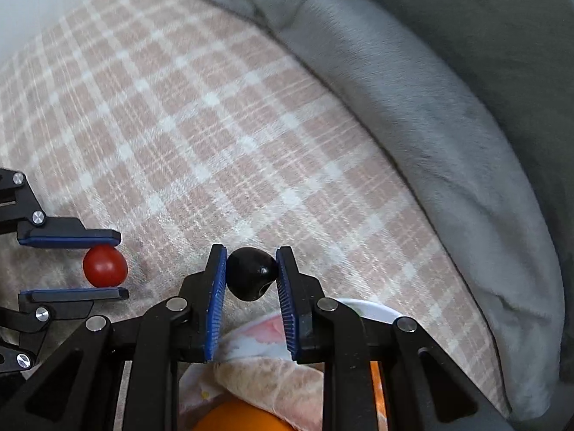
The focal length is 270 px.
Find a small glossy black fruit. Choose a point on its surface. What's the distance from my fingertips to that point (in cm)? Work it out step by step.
Where the fingertips would meet: at (250, 259), depth ≈ 12.9 cm
Small glossy black fruit: at (250, 273), depth ≈ 11.7 cm
Forward = object depth − fingertip depth = 11.7 − 12.9 = -1.2 cm
Right of the fingertips ≈ 0.0 cm
Down from the fingertips ≈ 0.3 cm
Distance = √(forward² + right² + down²) = √((-1.2)² + 0.0² + 0.3²) = 1.2 cm
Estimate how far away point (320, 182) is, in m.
0.183
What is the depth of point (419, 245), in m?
0.172
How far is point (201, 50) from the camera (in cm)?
21.0
